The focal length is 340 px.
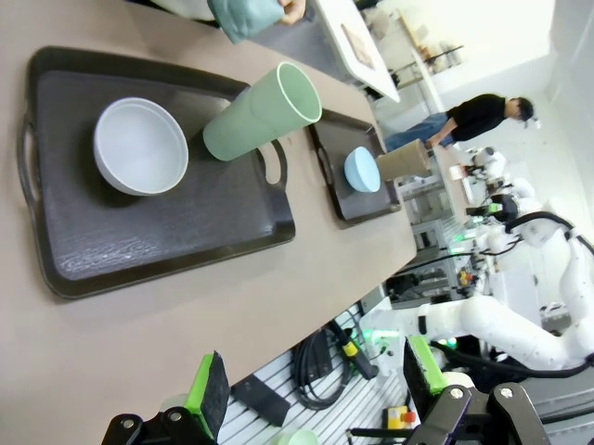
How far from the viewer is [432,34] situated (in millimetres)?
3664

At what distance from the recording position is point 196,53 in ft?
1.811

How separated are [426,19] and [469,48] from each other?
2.240 ft

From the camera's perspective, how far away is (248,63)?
0.706 meters

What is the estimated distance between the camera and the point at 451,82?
3.798 meters

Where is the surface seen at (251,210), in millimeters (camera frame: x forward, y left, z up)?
(595, 71, 33)

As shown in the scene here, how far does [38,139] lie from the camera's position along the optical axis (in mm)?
280

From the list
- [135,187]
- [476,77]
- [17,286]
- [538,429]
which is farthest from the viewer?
[476,77]

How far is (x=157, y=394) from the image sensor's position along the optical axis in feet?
1.134

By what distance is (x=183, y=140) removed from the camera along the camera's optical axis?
1.342ft

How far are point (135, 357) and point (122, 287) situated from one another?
0.082 m

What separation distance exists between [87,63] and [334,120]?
0.696 meters

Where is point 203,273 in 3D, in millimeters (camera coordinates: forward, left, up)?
(464, 125, -63)

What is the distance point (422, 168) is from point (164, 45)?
82.6 centimetres

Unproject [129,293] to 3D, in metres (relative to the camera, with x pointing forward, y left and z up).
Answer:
(0.353, 0.187, -0.074)

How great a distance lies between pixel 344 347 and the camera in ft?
3.091

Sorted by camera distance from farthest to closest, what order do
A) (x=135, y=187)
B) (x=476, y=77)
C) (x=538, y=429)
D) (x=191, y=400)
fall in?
(x=476, y=77) → (x=135, y=187) → (x=191, y=400) → (x=538, y=429)

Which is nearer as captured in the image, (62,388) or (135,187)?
(62,388)

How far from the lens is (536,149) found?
3.857 m

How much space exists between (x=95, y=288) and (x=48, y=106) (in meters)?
0.215

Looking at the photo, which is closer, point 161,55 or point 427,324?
point 161,55

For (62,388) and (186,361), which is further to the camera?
(186,361)

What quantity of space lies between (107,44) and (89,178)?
0.690 feet
